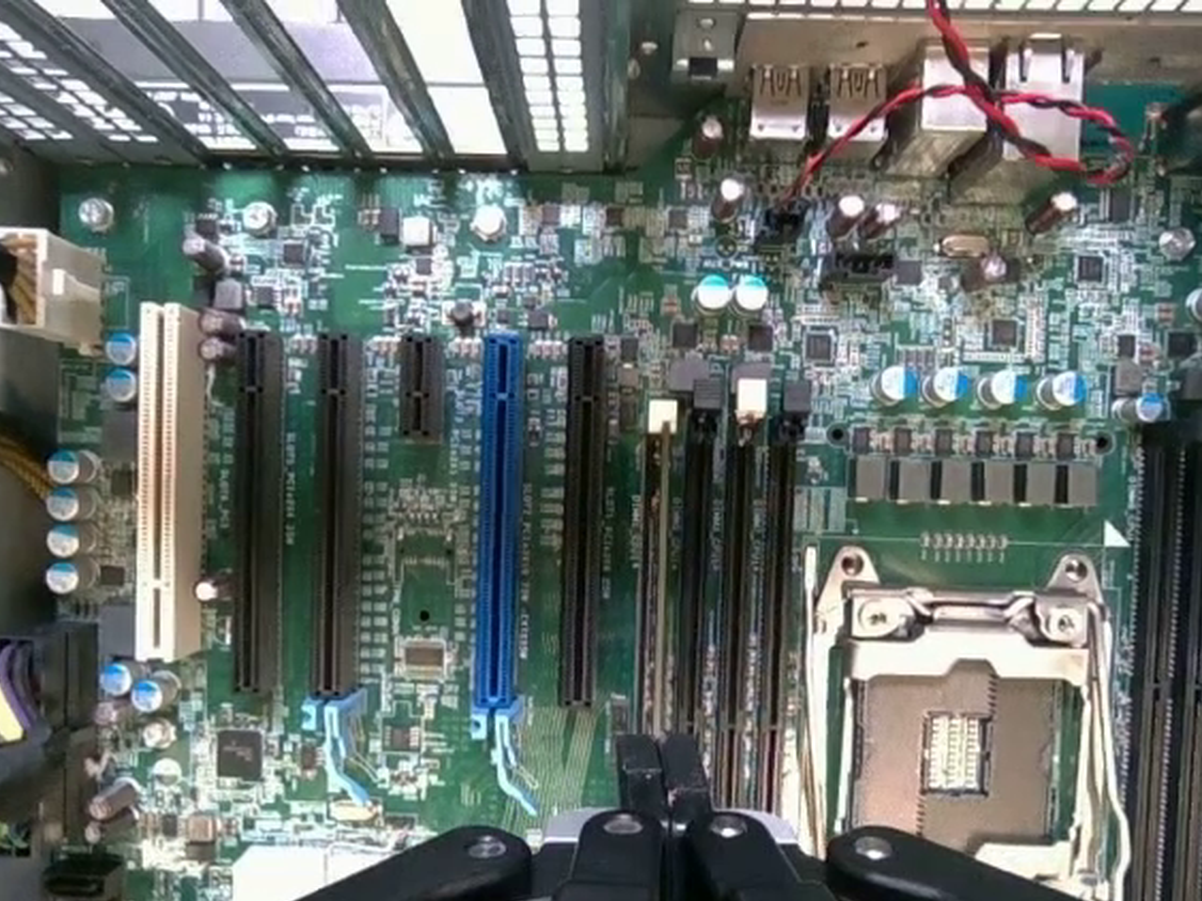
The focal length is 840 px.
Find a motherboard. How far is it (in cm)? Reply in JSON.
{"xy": [466, 479], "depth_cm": 21.2}
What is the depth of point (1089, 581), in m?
0.208
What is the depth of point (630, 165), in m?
0.209
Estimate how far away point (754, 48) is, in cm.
18.3
